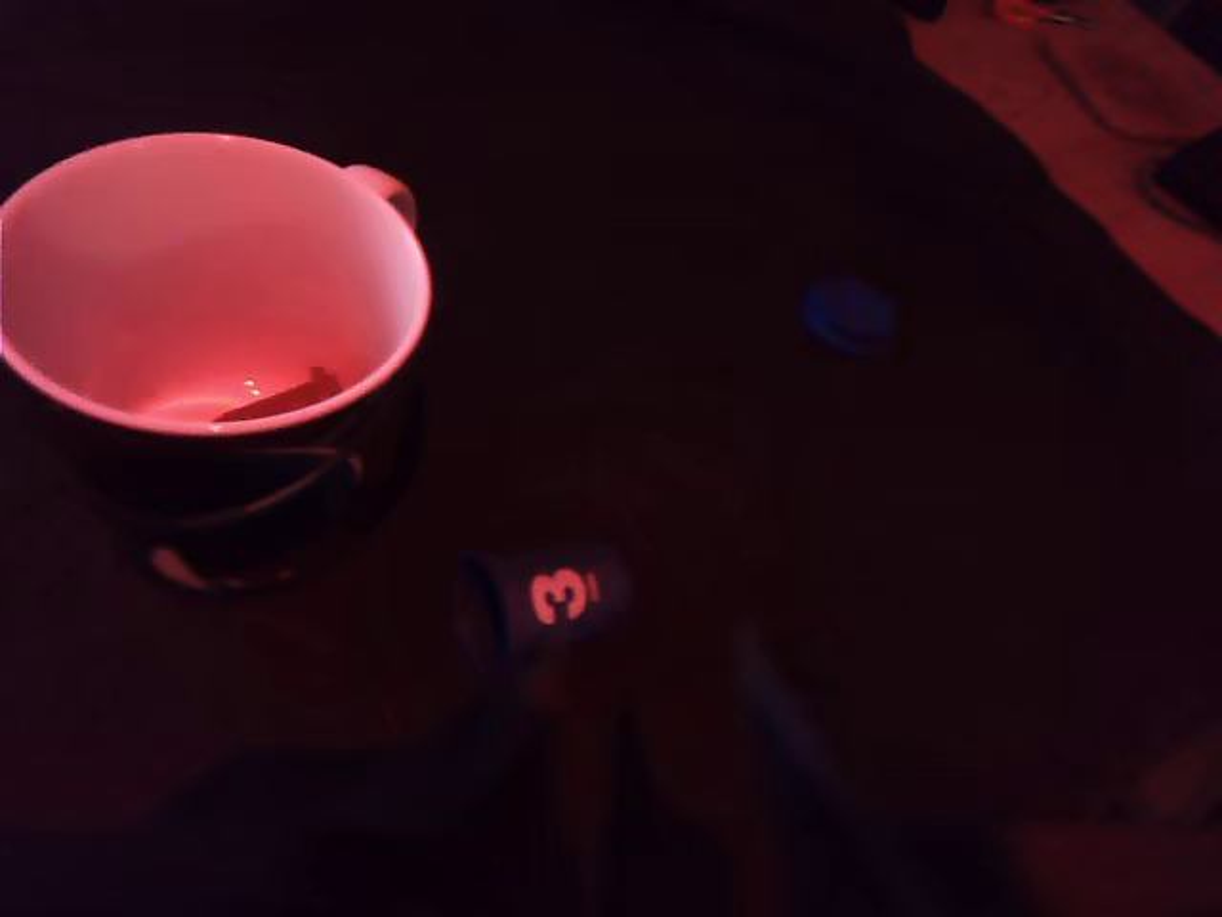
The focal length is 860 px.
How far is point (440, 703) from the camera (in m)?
0.209
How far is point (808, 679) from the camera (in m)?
0.237
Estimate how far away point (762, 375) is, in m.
0.299
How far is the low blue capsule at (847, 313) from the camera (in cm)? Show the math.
True span ≈ 3.6 cm
Edge pixels: (804, 292), (890, 335)
Span in the image = √((890 − 804)² + (335 − 292)²) = 96 px
Depth = focal length × true span ÷ span in the image = 860 × 3.6 ÷ 96 = 32.2 cm
